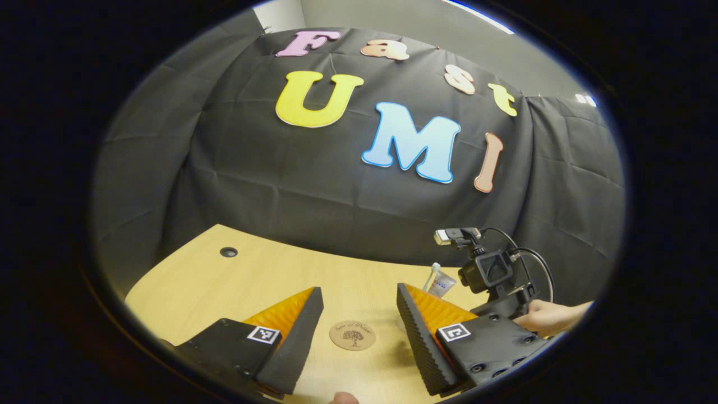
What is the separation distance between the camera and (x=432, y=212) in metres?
0.799

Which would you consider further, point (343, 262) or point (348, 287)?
point (343, 262)

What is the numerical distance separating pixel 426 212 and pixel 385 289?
44.5 cm

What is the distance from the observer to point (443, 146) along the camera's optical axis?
0.714 m

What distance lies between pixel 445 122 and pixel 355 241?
0.763 m

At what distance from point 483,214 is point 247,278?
3.578 feet

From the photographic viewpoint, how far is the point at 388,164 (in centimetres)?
71.9

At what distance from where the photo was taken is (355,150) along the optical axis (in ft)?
2.271

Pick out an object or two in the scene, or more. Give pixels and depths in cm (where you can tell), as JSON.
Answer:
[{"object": "toothbrush", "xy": [432, 275]}, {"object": "wooden desktop", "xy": [235, 280], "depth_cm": 36.9}, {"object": "round coaster", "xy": [352, 335], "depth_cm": 31.4}]

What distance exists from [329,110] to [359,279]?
0.757 metres

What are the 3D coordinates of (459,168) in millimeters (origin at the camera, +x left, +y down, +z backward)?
(-477, -221, -751)

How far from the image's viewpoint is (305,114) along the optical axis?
63.9 centimetres

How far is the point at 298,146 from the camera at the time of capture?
665 millimetres

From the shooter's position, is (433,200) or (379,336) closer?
(379,336)

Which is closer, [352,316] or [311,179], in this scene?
[352,316]

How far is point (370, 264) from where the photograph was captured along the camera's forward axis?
0.681 m

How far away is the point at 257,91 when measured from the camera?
22.46 inches

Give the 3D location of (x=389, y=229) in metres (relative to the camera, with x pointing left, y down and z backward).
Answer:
(-0.133, 0.109, -0.796)
